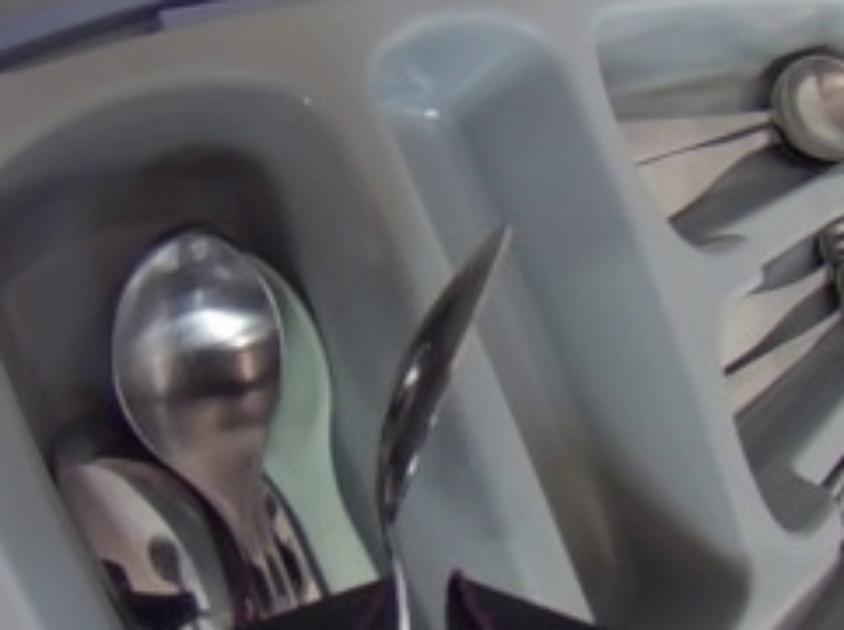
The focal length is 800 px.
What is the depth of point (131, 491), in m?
0.12
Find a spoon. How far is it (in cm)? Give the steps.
Position in the image: (197, 309)
Endpoints: (134, 429), (270, 422)
Size in the image = √((270 − 134)² + (429 − 422)²) = 136 px
True size ≈ 2.2 cm
Depth = focal length × true size ÷ size in the image = 800 × 2.2 ÷ 136 = 12.9 cm
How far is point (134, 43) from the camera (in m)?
0.10
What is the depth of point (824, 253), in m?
0.27
